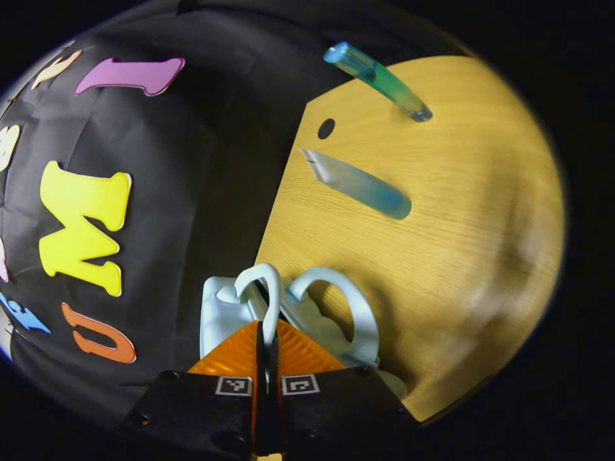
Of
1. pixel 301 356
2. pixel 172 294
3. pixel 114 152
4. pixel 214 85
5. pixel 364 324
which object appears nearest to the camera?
pixel 301 356

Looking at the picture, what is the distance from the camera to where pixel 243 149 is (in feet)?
1.299

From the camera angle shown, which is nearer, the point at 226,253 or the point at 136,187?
the point at 136,187

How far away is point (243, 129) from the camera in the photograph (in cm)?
38.2

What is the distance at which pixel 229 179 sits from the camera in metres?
0.400

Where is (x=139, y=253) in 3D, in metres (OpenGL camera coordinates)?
(-0.371, -0.059, -0.338)

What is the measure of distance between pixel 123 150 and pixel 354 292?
501 millimetres

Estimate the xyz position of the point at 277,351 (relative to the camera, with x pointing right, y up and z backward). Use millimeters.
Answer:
(-13, -76, -94)

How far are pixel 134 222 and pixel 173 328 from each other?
35.0cm

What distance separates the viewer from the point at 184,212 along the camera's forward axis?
36.8 cm

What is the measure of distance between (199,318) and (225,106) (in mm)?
607

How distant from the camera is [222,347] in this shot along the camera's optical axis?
0.292ft

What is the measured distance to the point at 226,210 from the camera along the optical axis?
1.365ft

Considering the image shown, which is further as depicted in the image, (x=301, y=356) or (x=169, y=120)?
(x=169, y=120)

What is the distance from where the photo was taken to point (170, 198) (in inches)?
13.63

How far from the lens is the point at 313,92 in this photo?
419 millimetres

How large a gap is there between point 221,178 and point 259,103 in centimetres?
22.5
